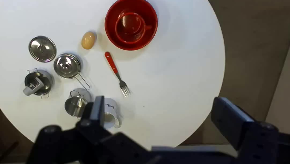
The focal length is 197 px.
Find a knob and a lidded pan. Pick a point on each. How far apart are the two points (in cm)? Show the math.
Knob: at (42, 48), depth: about 69.3 cm
Lidded pan: at (66, 65), depth: about 69.6 cm
Difference in the image plane: about 10.6 cm
Depth difference = 69.6 - 69.3 = 0.3 cm
Straight-line distance = sqrt(difference in the image plane^2 + depth difference^2) = sqrt(10.6^2 + 0.3^2) = 10.6 cm
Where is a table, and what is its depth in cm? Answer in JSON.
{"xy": [168, 73], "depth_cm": 73.0}
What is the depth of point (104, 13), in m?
0.64
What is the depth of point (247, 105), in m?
1.72
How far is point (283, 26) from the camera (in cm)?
140.6
